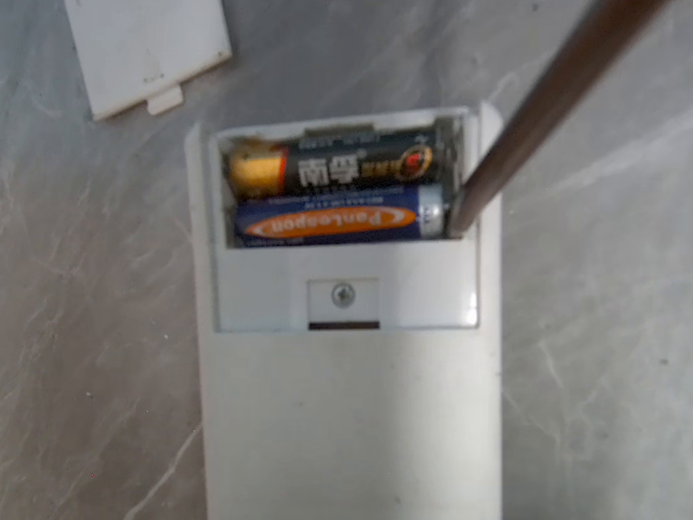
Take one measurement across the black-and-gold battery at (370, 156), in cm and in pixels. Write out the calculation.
Actual size ≈ 4.6 cm
Opposite edges: (225, 163), (458, 153)
Size in the image = sqrt((458 - 225)^2 + (163 - 153)^2) = 233 px
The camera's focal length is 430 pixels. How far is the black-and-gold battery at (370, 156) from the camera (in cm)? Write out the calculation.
Depth = focal length * actual size / size in the image = 430 * 4.6 / 233 = 8.5 cm
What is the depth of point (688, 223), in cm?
7.8
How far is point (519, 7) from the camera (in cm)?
8.5
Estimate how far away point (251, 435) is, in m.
0.085
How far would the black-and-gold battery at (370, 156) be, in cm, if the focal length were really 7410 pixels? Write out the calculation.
Depth = focal length * actual size / size in the image = 7410 * 4.6 / 233 = 146.3 cm
